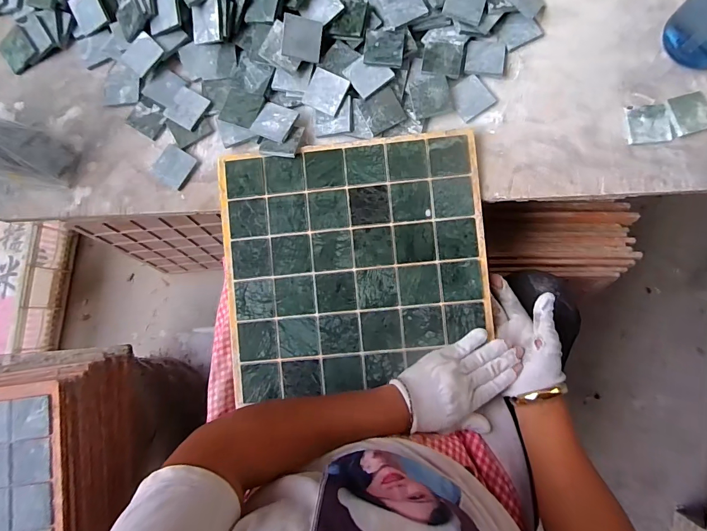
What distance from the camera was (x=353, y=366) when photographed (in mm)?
466

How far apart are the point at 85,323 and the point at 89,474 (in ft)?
1.682

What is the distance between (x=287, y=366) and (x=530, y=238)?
401mm

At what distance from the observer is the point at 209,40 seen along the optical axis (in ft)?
1.637

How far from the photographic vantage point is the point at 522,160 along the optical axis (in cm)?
46.8

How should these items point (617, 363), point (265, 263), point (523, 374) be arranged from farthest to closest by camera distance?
point (617, 363) > point (265, 263) > point (523, 374)

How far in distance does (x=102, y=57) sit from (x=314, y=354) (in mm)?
500

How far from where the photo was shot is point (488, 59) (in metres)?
0.485

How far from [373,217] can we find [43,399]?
0.464 m

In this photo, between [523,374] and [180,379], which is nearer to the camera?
[523,374]

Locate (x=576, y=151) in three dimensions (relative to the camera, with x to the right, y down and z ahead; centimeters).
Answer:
(27.5, -14.1, 46.3)

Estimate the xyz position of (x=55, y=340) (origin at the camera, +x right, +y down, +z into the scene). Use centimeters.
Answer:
(-69.3, 17.4, 87.2)

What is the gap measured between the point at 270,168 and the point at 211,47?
0.621ft

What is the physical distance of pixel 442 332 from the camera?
0.460 m

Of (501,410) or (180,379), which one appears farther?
(180,379)

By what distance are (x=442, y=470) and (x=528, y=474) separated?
0.129 meters

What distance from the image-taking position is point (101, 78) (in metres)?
0.513

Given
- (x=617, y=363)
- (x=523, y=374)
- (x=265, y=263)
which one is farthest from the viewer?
(x=617, y=363)

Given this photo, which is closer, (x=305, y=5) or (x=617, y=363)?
(x=305, y=5)

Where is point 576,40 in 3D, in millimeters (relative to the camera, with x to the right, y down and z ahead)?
(290, -293, 490)

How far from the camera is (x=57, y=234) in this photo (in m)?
0.874

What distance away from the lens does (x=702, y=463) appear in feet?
2.515

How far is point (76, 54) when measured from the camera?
0.521 m
